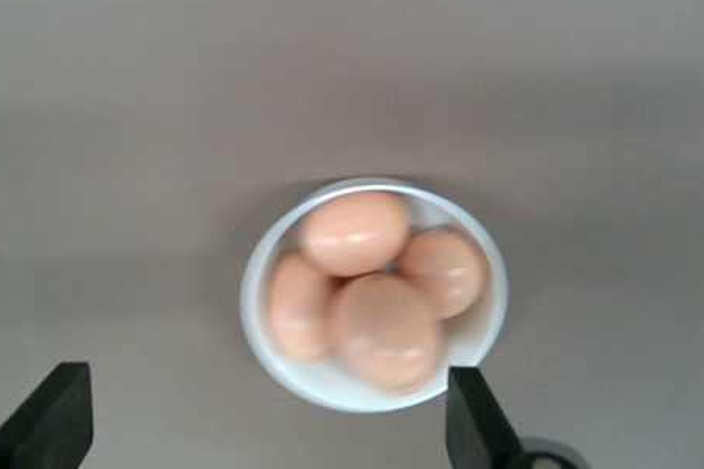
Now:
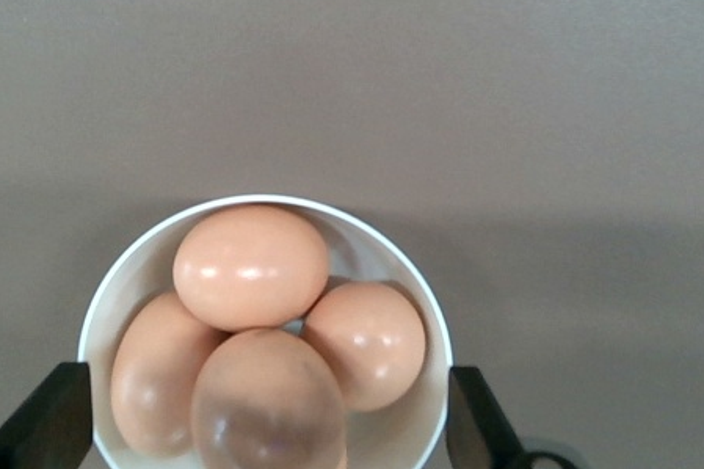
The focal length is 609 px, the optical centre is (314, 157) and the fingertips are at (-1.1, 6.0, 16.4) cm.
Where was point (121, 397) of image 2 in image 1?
[279, 326]
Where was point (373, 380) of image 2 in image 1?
[449, 299]
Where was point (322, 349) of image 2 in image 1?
[412, 281]
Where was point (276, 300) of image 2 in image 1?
[377, 253]
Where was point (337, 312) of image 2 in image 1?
[419, 259]
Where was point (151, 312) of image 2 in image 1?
[289, 269]
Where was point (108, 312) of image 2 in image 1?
[260, 272]
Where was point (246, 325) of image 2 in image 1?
[360, 273]
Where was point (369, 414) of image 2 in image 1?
[450, 318]
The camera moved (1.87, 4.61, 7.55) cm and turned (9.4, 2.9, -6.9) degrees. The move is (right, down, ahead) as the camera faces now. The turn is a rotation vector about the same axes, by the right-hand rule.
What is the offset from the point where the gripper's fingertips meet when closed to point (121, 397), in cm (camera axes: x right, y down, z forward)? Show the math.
Match in image 1: (279, 326)
Lens distortion: small
Corrected for the turn = (279, 326) rotated by (-9.4, -2.9, 6.9) degrees = (217, 433)
Parallax in x = 217 − 121 = 96 px
Pixels from centre = 217 − 314 = -97 px
Depth = (focal length × move right − pixels from centre × move ahead) ÷ parallax = (609 × 1.87 − (-97) × 7.55) ÷ 96 = (1138.83 − (-732.35)) ÷ 96 = 1871.18 ÷ 96 = 19.5 cm
Right of the camera = (x − centre x) × depth ÷ focal length = (121 − 314) × 19.5 ÷ 609 = -6.2 cm
Down from the camera = (y − centre y) × depth ÷ focal length = (397 − 157) × 19.5 ÷ 609 = 7.7 cm
Offset = (right, down, depth) − fingertips = (-6.2, 7.7, 19.5) − (-1.1, 6.0, 16.4) = (-5.1, 1.7, 3.1) cm
Between the fingers? no
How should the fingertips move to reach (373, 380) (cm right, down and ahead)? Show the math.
Match in image 1: (449, 299)
Lens distortion: small
Corrected for the turn = (449, 299) rotated by (-9.4, -2.9, 6.9) degrees = (399, 422)
Parallax in y = 422 − 380 = 42 px
Pixels from centre = 422 − 157 = 265 px
Depth = (focal length × move down − pixels from centre × move ahead) ÷ parallax = (609 × 4.61 − 265 × 7.55) ÷ 42 = (2807.49 − 2000.75) ÷ 42 = 806.74 ÷ 42 = 19.2 cm
Right of the camera = (x − centre x) × depth ÷ focal length = (373 − 314) × 19.2 ÷ 609 = 1.9 cm
Down from the camera = (y − centre y) × depth ÷ focal length = (380 − 157) × 19.2 ÷ 609 = 7.0 cm
Offset = (right, down, depth) − fingertips = (1.9, 7.0, 19.2) − (-1.1, 6.0, 16.4) = (3.0, 1.0, 2.8) cm
Between the fingers? no
